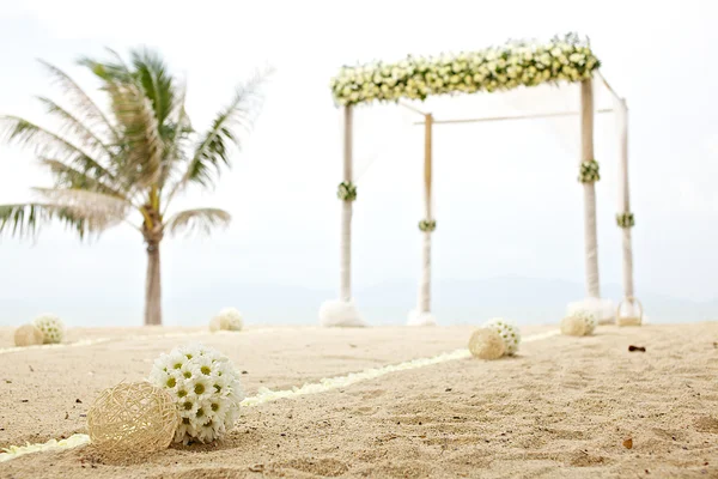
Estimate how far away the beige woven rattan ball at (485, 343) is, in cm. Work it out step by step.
Edges: (467, 346), (507, 346)
Physical size ≈ 26.9 cm
Size in the image = 507 - 467 = 40 px
Focal length ≈ 670 px
Depth = focal length · physical size / size in the image = 670 · 26.9 / 40 = 450.6 cm
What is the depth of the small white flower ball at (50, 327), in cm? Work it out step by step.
Edges: (33, 324), (63, 324)
Physical size ≈ 27.0 cm
Size in the image = 63 - 33 = 30 px
Depth = focal length · physical size / size in the image = 670 · 27.0 / 30 = 603.0 cm
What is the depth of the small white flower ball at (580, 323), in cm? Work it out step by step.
Edges: (560, 323), (597, 323)
Physical size ≈ 34.9 cm
Size in the image = 597 - 560 = 37 px
Depth = focal length · physical size / size in the image = 670 · 34.9 / 37 = 632.0 cm
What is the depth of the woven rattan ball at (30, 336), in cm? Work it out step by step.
Edges: (13, 335), (43, 335)
Physical size ≈ 26.0 cm
Size in the image = 43 - 13 = 30 px
Depth = focal length · physical size / size in the image = 670 · 26.0 / 30 = 580.7 cm
